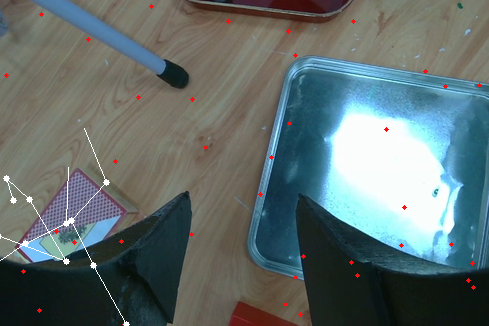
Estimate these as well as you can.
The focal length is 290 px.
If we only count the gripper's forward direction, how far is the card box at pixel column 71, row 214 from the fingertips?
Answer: About 0.046 meters.
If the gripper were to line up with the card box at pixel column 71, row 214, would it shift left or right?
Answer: Left.
